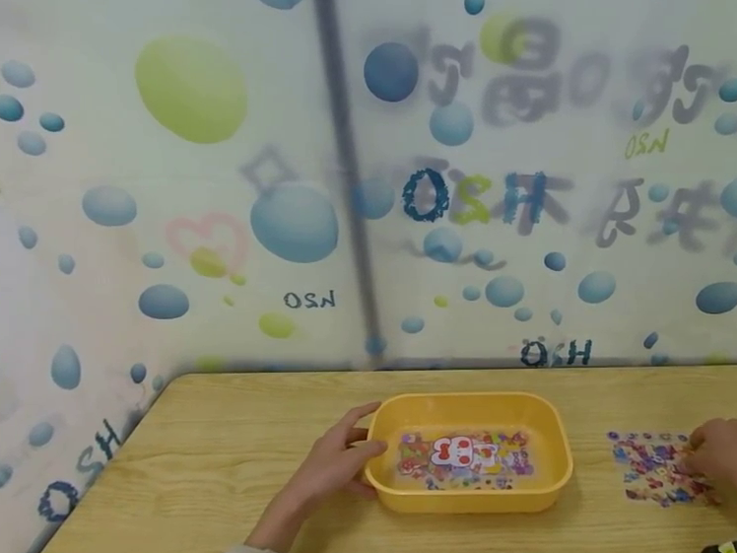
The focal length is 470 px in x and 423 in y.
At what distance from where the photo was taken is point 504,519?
522 mm

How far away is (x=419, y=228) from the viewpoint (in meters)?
0.673

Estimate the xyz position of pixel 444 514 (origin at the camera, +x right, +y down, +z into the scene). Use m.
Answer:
(0.088, 0.307, 0.538)

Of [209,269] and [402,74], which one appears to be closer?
[402,74]

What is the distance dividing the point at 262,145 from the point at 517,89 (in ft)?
1.070

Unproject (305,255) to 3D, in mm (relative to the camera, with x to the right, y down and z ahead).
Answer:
(-88, -34, 690)

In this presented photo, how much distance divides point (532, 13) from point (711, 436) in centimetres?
57.8

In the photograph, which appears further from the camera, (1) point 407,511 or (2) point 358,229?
(2) point 358,229

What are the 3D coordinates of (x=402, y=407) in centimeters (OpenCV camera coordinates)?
(4.5, 19.5, 63.0)

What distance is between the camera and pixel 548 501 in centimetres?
52.6

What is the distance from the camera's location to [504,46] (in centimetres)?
53.2

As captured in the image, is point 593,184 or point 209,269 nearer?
point 593,184

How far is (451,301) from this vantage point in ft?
2.377

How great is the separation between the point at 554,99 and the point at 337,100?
26.4 centimetres

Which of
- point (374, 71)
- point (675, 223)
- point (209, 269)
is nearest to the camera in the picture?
point (374, 71)

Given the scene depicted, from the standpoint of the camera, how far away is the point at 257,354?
80.3cm

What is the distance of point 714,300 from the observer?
2.112 ft

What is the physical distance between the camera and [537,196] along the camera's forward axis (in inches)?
24.25

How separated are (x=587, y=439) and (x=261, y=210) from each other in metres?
0.560

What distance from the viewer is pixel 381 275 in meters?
0.712

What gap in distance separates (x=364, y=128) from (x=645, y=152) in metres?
0.374

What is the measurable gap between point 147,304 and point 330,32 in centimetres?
49.9

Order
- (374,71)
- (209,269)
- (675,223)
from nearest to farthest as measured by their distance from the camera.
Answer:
(374,71)
(675,223)
(209,269)
